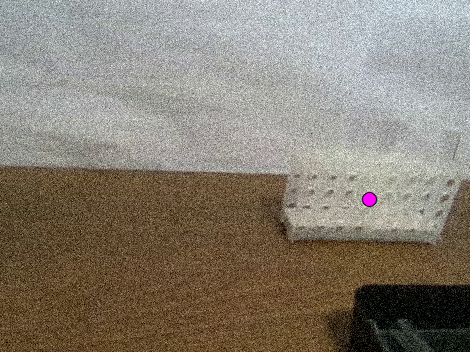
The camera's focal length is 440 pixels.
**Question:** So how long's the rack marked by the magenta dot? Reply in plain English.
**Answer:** From one end to the other, the rack marked by the magenta dot is roughly 185 mm.

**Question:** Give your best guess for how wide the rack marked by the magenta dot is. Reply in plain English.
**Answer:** The estimated width of the rack marked by the magenta dot is 100 mm.

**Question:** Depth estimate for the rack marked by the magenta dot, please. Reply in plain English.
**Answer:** The distance between the lens and the rack marked by the magenta dot is 476 mm.

